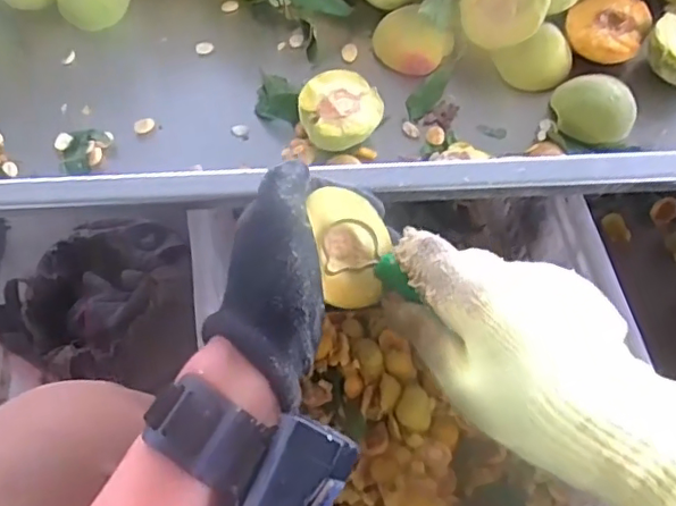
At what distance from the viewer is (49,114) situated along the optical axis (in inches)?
20.22

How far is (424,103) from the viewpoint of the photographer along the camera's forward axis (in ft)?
1.666

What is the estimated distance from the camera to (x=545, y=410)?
285 millimetres

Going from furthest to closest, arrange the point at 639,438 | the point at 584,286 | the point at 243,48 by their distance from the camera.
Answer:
the point at 243,48, the point at 584,286, the point at 639,438

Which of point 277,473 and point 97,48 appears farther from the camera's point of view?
point 97,48

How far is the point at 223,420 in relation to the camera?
28.6 cm

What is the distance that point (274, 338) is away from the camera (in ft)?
0.971

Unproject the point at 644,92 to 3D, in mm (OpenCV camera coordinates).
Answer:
(240, -126, 516)

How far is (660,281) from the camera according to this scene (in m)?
0.903

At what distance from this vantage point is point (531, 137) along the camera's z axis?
0.493 metres

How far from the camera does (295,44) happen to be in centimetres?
53.8

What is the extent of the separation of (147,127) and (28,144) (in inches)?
3.67

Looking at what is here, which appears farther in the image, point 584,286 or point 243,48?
point 243,48

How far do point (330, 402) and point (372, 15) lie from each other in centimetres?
37.3

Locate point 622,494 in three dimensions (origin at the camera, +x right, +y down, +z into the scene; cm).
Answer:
(11.8, 10.0, 27.2)

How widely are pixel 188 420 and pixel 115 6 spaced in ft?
1.352

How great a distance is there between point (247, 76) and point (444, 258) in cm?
28.0

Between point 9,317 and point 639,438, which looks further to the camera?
point 9,317

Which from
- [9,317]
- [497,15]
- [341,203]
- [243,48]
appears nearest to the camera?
[341,203]

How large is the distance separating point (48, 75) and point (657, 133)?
499mm

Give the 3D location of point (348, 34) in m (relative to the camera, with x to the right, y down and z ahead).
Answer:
(0.009, -0.188, 0.556)

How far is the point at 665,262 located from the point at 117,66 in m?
0.751

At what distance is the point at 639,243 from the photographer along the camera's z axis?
2.988 feet
